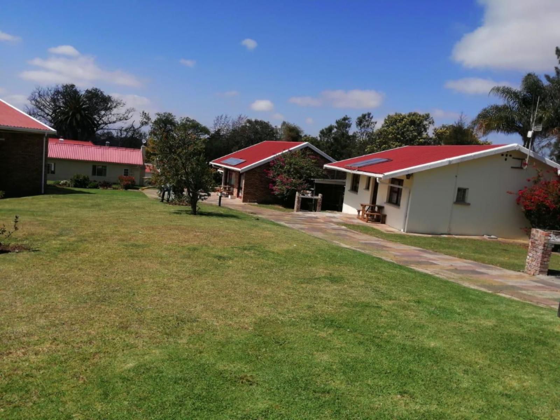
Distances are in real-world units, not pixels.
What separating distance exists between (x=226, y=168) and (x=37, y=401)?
36.0m

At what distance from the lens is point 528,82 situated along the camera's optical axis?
28.9m

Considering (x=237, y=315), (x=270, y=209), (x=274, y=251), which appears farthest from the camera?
(x=270, y=209)

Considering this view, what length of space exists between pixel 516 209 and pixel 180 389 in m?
22.3

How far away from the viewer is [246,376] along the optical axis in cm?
421

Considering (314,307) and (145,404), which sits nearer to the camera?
(145,404)

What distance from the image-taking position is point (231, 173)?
126 ft

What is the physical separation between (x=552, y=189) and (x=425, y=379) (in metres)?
18.6

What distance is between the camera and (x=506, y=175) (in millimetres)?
21875

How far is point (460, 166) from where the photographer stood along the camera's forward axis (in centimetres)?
2109

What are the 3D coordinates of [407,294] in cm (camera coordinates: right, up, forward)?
(215, -143, 768)

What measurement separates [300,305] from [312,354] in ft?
5.53

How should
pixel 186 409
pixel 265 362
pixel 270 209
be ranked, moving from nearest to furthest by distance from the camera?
pixel 186 409 < pixel 265 362 < pixel 270 209

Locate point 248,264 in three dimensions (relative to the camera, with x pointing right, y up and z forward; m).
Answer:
(-0.61, -1.06, 8.77)

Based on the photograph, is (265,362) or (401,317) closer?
(265,362)

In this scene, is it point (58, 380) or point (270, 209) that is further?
point (270, 209)

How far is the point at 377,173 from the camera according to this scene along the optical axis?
21391mm

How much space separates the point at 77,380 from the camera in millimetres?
3881

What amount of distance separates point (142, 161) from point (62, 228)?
32.1m

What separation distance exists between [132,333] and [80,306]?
1108mm

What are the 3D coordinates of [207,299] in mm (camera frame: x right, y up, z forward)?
(-1009, -1248, 6336)

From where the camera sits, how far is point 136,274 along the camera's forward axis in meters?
7.30

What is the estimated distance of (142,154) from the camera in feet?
142
